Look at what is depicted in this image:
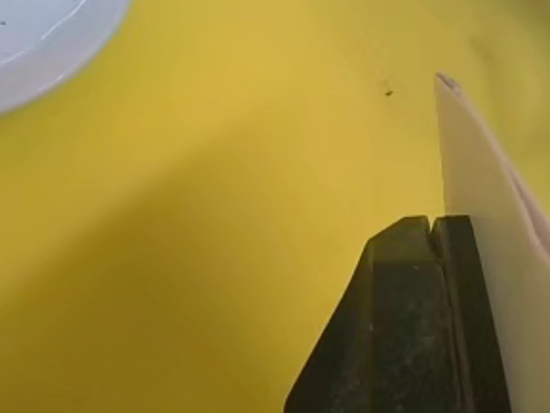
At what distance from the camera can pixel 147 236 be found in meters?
0.134

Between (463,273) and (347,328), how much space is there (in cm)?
1.2

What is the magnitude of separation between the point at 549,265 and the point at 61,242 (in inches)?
3.38

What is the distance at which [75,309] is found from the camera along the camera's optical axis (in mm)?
120

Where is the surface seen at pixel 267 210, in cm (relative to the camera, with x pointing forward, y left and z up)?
(15.5, 0.1, -0.1)

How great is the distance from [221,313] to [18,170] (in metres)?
0.041

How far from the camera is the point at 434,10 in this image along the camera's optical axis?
0.777ft

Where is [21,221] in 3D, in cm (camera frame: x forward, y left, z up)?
(12.1, 3.8, -0.2)

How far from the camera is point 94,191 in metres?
0.131

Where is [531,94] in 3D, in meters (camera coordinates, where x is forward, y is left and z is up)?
(0.260, -0.092, 0.040)

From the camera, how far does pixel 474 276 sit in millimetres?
70

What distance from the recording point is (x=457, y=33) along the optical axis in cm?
24.0

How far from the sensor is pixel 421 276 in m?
0.071

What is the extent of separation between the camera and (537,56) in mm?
275

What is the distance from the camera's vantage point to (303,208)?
16.3cm

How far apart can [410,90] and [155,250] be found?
0.342ft
